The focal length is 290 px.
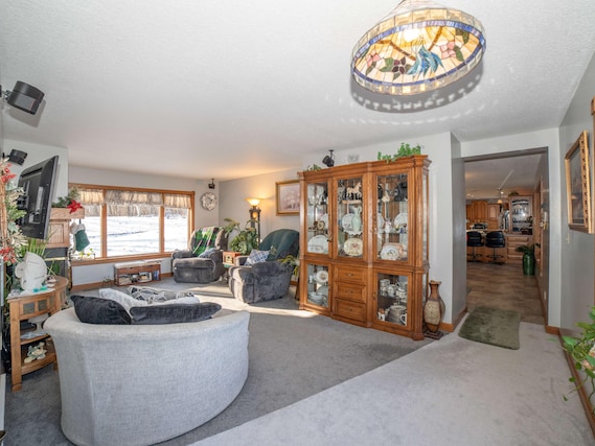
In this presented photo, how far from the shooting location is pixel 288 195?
5994mm

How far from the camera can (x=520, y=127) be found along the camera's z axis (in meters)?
3.19

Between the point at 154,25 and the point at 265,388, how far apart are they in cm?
252

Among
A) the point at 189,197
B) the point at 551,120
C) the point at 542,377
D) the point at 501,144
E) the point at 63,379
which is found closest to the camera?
the point at 63,379

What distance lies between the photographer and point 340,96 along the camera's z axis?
8.13ft

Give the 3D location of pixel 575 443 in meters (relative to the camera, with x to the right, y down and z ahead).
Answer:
(1.65, 1.31, 1.69)

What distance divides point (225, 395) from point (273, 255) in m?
3.26

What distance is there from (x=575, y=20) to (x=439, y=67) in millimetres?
954

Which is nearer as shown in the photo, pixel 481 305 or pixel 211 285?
pixel 481 305

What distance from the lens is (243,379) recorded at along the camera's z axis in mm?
2298

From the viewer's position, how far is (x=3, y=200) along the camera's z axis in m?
1.74

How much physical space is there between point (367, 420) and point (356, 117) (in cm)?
259

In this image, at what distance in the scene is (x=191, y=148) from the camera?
4298 millimetres

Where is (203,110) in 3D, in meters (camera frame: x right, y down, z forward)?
(-0.89, -1.07, 2.81)

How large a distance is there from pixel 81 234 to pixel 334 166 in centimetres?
466

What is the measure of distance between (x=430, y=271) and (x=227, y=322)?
2.66m

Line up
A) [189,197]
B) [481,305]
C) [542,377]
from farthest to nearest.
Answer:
1. [189,197]
2. [481,305]
3. [542,377]

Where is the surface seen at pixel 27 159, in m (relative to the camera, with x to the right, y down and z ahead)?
(-3.62, -0.86, 4.08)

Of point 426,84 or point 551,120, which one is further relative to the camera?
point 551,120

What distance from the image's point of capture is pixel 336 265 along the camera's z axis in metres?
3.84

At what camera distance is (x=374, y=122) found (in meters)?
3.11

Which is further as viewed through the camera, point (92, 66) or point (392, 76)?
point (92, 66)

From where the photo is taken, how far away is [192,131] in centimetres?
346
